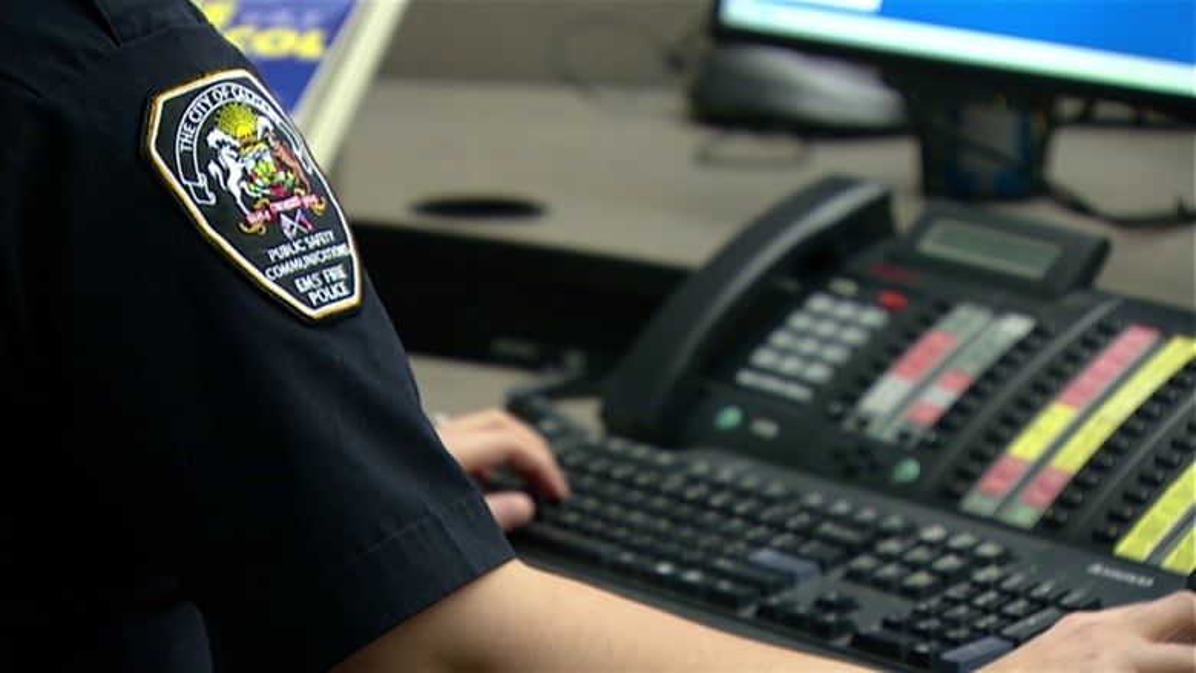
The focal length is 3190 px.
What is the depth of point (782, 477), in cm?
163.1
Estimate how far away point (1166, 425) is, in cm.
155.5
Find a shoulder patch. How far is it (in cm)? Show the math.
Pixel: (256, 189)
Opposite edges: (177, 88), (345, 308)
Span in pixels = √((345 − 177)² + (308 − 88)²) = 277 px
True span ≈ 11.3 cm
Distance = focal length × true span ÷ span in pixels = 3190 × 11.3 ÷ 277 = 130.1 cm
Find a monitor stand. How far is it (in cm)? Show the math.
Pixel: (980, 143)
Opposite edges: (911, 123), (1044, 158)
Span in pixels = √((1044 − 911)² + (158 − 123)²) = 138 px
True span ≈ 8.8 cm
Distance = focal length × true span ÷ span in pixels = 3190 × 8.8 ÷ 138 = 203.4 cm
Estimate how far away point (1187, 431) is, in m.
1.54
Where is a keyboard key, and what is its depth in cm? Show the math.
Pixel: (787, 564)
Opposite edges: (749, 555), (821, 575)
Span in pixels = √((821 − 749)² + (575 − 555)²) = 75 px
True span ≈ 3.5 cm
Distance = focal length × true span ÷ span in pixels = 3190 × 3.5 ÷ 75 = 148.9 cm
